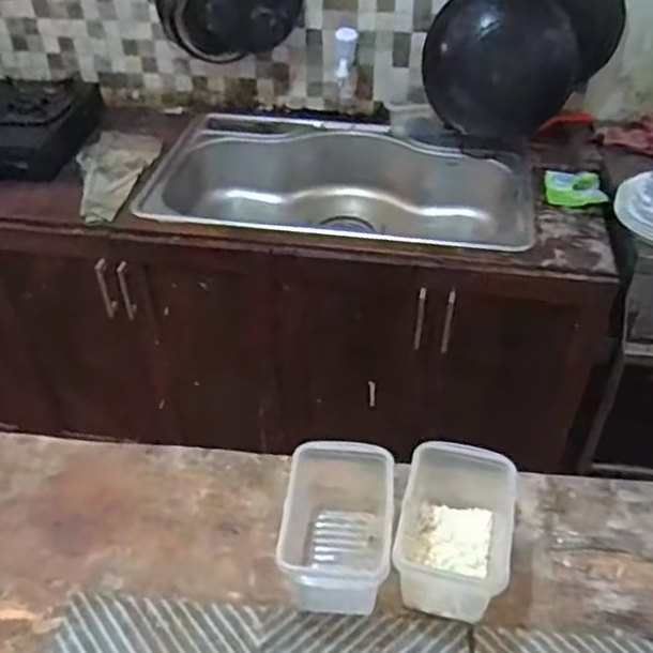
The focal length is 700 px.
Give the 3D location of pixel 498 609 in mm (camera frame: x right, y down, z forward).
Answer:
(172, 284, 700)

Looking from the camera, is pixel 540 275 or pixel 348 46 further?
pixel 348 46

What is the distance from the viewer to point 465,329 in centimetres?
139.5

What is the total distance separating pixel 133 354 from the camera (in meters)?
1.682

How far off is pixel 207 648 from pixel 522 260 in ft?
2.991

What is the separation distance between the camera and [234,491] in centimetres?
81.3

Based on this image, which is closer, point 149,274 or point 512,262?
point 512,262

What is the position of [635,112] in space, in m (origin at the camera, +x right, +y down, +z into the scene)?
(0.743, -0.514, 1.682)

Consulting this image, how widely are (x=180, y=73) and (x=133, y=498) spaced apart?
1322mm

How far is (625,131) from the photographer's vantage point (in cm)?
162.7

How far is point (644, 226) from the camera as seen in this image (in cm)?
130.4

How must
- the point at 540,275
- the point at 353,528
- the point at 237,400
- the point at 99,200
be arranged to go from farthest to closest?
the point at 237,400 > the point at 99,200 > the point at 540,275 > the point at 353,528

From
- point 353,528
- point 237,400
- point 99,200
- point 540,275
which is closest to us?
point 353,528

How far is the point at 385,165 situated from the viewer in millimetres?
1714

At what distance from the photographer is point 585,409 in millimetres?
1500

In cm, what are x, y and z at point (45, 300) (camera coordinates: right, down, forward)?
(-66.3, -6.2, 165.0)

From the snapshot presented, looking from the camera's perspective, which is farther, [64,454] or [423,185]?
[423,185]

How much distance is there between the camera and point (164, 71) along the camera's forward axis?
179.0cm

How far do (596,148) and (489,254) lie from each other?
1.533 feet

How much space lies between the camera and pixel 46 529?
2.573ft

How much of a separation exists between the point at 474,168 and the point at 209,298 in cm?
69.4

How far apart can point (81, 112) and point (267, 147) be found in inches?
17.24

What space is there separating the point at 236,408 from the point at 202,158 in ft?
2.019
